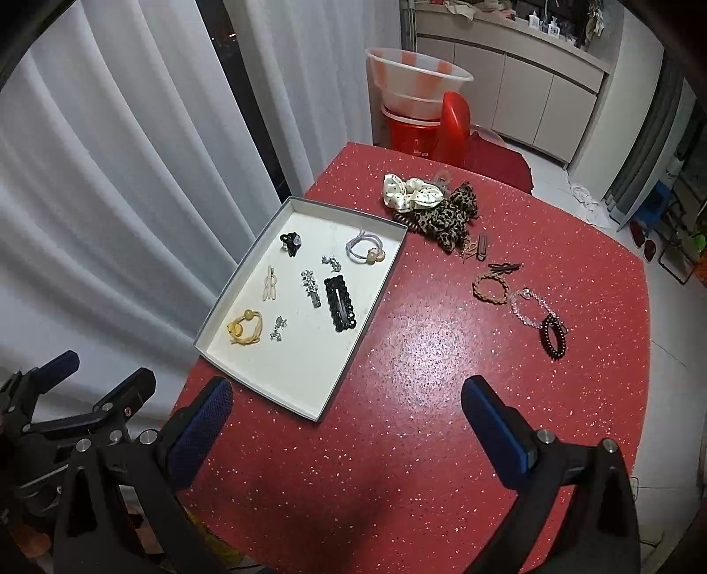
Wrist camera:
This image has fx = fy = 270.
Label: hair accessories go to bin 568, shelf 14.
(1) Between the point at (159, 229) and the striped plastic basin at (415, 84), what's closest to the camera?
Solution: the point at (159, 229)
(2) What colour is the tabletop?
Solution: Red with white speckles
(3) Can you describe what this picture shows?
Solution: A speckled red table holds a shallow tray of hair accessories, with more hair ties and bracelets lying beside it and gripper jaws reaching in from the edges.
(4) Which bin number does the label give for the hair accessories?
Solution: The label gives bin 568.
(5) Say the depth of the grey tray at (372, 303).
Solution: 369 millimetres
(6) Which one is more in the foreground, the red chair at (454, 127) or the black beaded clip at (339, 302)?
Solution: the black beaded clip
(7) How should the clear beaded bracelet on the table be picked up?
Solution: Grip it gently and lift it slowly so the string of beads doesn't snap.
(8) What is the distance between the black beaded clip at (339, 302) and the grey tray at (372, 303), measured point to point?
Solution: 45 millimetres
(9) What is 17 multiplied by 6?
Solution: 17 multiplied by 6 is 102.
